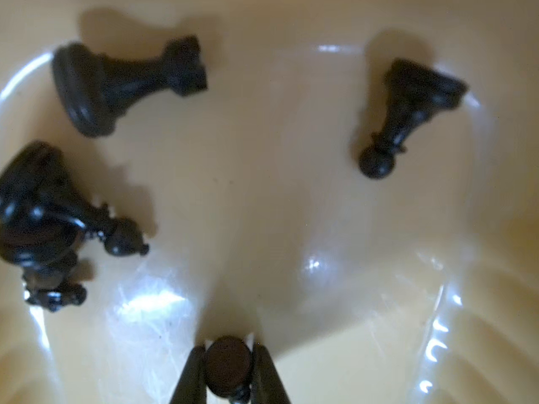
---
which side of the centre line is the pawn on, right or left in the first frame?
Right
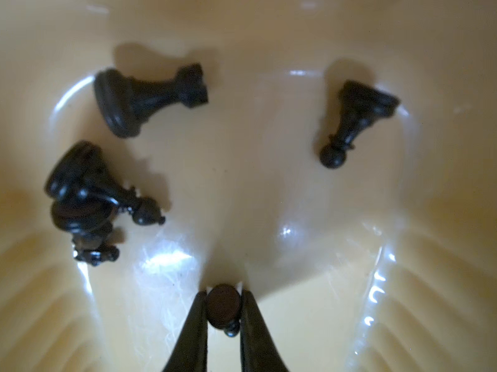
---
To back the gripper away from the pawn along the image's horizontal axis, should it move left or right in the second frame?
Left
